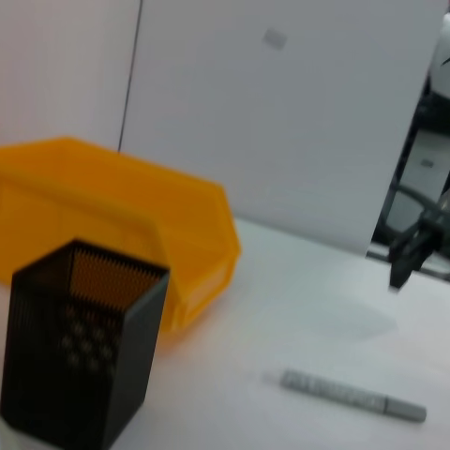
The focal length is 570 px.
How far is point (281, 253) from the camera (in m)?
0.74
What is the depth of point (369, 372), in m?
0.51
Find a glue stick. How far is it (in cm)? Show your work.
Pixel: (350, 394)
Edges: (282, 377), (425, 416)
Apparent size = sqrt((425 - 282)^2 + (416 - 377)^2) = 148 px
Real size: about 11.4 cm
Depth = focal length * real size / apparent size = 570 * 11.4 / 148 = 43.9 cm
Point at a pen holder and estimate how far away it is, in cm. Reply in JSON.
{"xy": [84, 346], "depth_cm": 32.4}
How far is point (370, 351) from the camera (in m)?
0.55
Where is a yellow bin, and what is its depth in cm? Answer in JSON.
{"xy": [101, 215], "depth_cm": 44.4}
